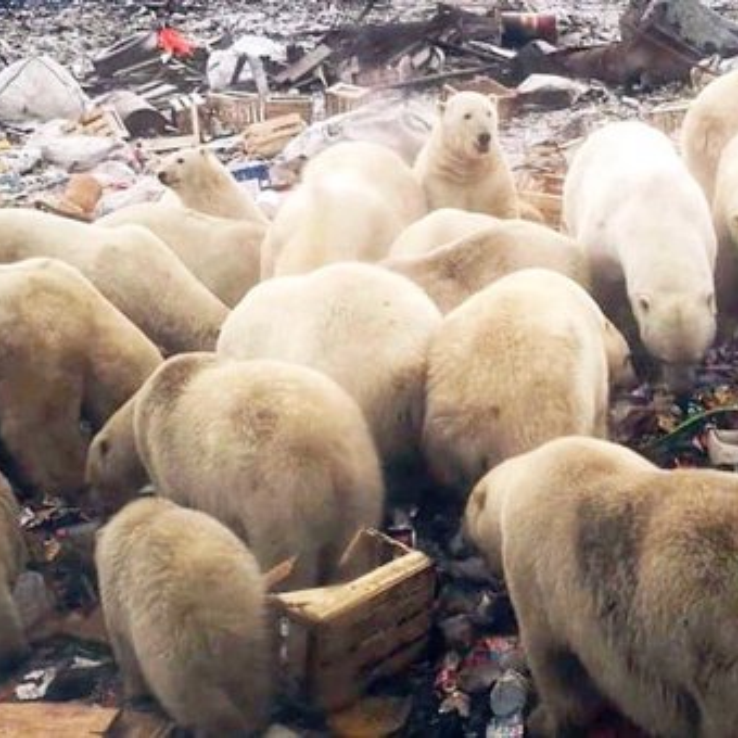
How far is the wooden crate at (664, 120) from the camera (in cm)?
577.3
